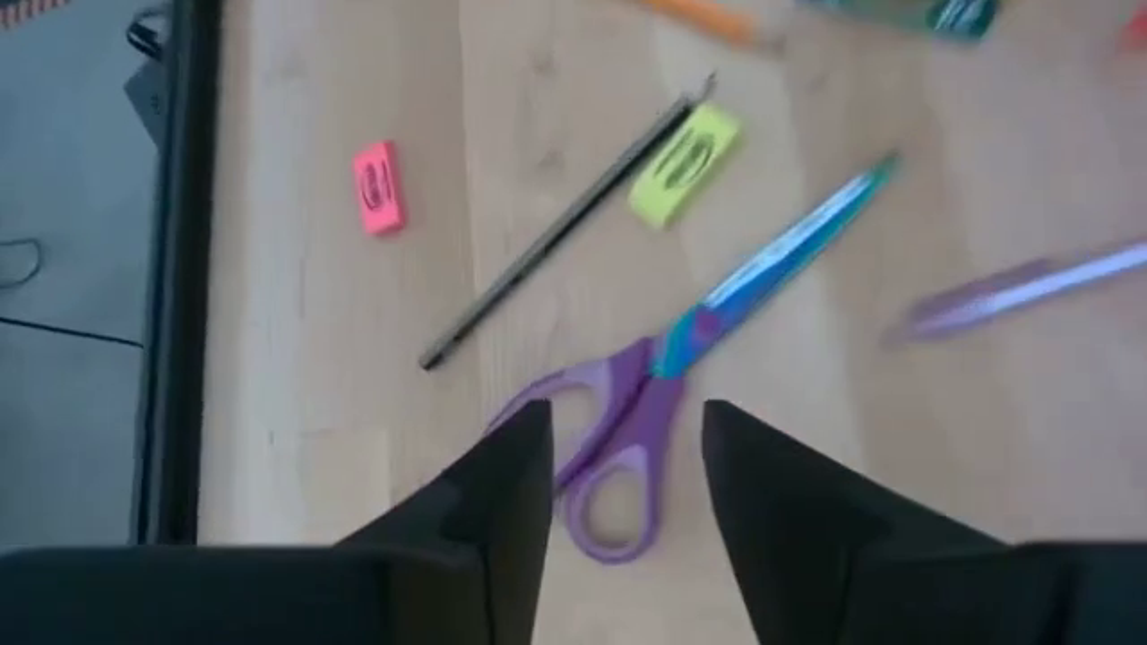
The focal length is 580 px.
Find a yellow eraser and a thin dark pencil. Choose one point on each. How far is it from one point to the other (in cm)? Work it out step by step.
Yellow eraser: pixel (683, 165), depth ≈ 22.7 cm
Thin dark pencil: pixel (558, 233), depth ≈ 24.3 cm
Gap across the image ≈ 5.5 cm
Depth gap = 24.3 - 22.7 = 1.6 cm
Straight-line distance = sqrt(gap across the image^2 + depth gap^2) = sqrt(5.5^2 + 1.6^2) = 5.7 cm
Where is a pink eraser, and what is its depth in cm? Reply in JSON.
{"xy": [375, 189], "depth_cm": 27.5}
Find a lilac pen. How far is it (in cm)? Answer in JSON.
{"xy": [1022, 292], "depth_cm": 18.2}
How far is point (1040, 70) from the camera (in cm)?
19.7
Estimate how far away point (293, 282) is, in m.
0.290
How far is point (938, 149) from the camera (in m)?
0.203
